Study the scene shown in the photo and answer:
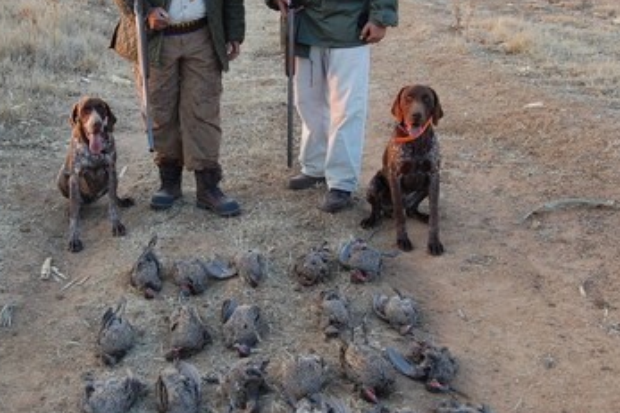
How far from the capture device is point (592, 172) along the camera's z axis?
646 centimetres

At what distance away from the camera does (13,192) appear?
19.4 ft

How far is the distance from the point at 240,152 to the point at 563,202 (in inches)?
116

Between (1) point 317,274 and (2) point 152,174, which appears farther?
(2) point 152,174

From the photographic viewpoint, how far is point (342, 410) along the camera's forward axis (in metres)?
3.62

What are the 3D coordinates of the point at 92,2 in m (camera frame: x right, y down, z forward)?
(-4.35, -4.08, 13.93)

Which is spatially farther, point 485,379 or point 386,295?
point 386,295

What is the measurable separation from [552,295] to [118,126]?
5.01 meters

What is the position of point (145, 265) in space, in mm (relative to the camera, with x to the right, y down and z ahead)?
(-1076, 388, 4693)

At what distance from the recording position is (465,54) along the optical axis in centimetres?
1058

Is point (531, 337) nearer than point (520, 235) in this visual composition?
Yes

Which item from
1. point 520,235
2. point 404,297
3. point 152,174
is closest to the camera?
point 404,297

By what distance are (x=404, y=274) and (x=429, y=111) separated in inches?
44.7

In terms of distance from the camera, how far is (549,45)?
10781 mm

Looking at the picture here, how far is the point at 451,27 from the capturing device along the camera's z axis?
494 inches

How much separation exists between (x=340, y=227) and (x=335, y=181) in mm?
406

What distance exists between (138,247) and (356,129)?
191 centimetres

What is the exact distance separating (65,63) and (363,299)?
21.7ft

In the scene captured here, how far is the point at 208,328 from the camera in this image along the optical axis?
432cm

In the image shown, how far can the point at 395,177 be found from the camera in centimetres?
525

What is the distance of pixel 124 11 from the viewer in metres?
5.26

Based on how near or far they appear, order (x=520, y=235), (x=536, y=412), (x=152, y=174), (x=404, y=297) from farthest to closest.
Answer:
(x=152, y=174) → (x=520, y=235) → (x=404, y=297) → (x=536, y=412)

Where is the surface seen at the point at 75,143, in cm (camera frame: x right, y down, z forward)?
(-176, -47, 527)
